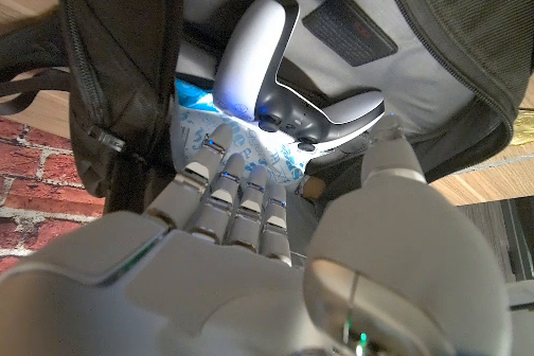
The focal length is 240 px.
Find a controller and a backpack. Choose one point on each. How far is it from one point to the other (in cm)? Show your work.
Controller: pixel (251, 96), depth ≈ 18.1 cm
Backpack: pixel (446, 49), depth ≈ 13.5 cm
Offset across the image ≈ 11.6 cm
Depth offset = 18.1 − 13.5 = 4.6 cm
Total distance = √(offset across the image² + depth offset²) = √(11.6² + 4.6²) = 12.5 cm
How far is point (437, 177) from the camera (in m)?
0.228
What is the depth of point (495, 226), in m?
1.478
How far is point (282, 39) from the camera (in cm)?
15.0
